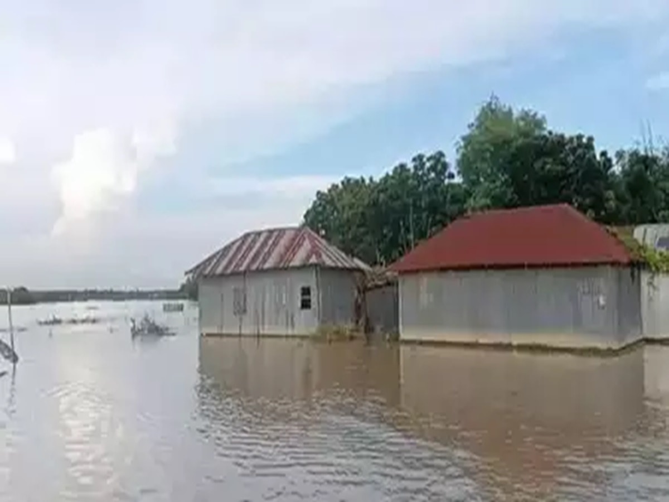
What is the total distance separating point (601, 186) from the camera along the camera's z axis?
37.9m

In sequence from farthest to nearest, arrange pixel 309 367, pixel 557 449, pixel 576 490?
pixel 309 367, pixel 557 449, pixel 576 490

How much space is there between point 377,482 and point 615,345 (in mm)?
15384

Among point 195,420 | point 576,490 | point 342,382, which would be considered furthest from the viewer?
point 342,382

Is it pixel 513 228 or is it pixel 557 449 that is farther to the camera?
pixel 513 228

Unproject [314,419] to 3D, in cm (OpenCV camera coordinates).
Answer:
(-33, 278, 1388)

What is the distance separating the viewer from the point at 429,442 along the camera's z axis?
1169 centimetres

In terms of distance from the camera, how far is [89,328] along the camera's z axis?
160 feet

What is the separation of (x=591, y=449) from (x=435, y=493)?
3.05 m

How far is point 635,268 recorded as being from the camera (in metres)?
25.1

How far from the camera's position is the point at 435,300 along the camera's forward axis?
26.7m

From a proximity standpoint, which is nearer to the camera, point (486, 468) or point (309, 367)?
point (486, 468)

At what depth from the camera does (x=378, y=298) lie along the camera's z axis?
33062mm

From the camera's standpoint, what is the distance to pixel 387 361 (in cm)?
2275

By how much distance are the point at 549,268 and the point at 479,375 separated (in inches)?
248

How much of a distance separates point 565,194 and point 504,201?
2.75 meters

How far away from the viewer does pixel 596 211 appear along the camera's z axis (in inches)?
1500

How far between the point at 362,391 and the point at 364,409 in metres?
2.30

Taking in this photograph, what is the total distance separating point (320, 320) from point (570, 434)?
20334 millimetres

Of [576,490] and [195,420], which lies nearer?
[576,490]

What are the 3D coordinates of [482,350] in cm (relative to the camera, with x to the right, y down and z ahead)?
(438, 293, 2486)

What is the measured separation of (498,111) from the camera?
54.4m

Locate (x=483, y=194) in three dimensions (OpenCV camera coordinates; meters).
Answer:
(6.96, -2.63, 39.41)
